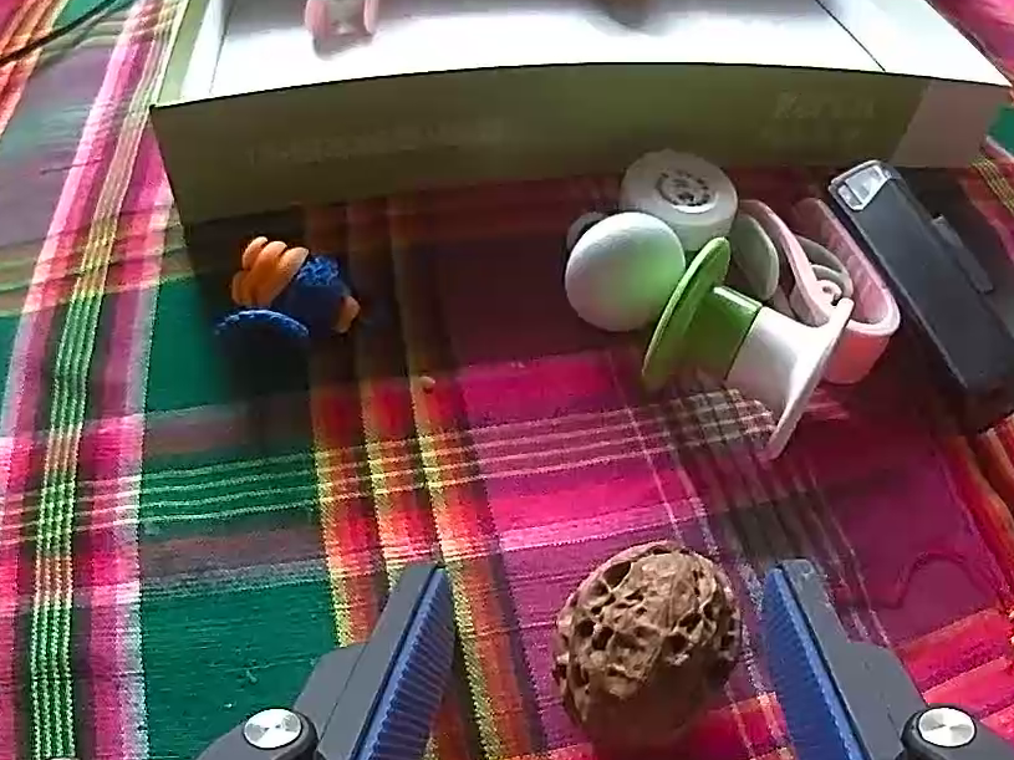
For a time-of-flight sensor at the lens, would the white ball or the brown wrinkled walnut return its echo later? Answer the brown wrinkled walnut or the white ball. The white ball
Reading the image line by line, starting at the top like a page of text, which of the white ball or the brown wrinkled walnut comes later? The brown wrinkled walnut
A horizontal line sweeps down the photo from the top edge. Which of the brown wrinkled walnut or the white ball does it touch first? The white ball
If a card slides sideways across the lens and the blue-orange toy is still visible after the green-and-white spool is hidden, which side did the card come from, left or right? Right
If the image were flipped vertically, which would be further left, the blue-orange toy or the white ball? The blue-orange toy
In a left-to-right mirrored copy of this picture, which half holds the green-and-white spool: left or right? Left
